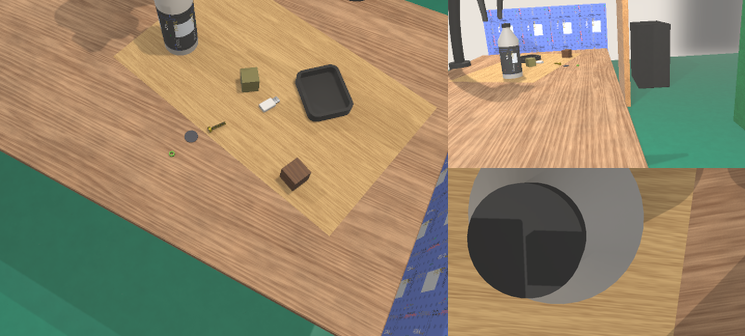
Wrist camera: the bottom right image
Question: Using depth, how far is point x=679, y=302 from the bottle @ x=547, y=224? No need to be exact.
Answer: 21 centimetres

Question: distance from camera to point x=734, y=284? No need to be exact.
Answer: 29 centimetres

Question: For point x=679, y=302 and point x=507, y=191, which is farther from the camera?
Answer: Point x=679, y=302

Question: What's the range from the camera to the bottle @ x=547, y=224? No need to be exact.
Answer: 10 centimetres

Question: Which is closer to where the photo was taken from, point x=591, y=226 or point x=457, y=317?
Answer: Point x=591, y=226

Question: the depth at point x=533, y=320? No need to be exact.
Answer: 30 centimetres

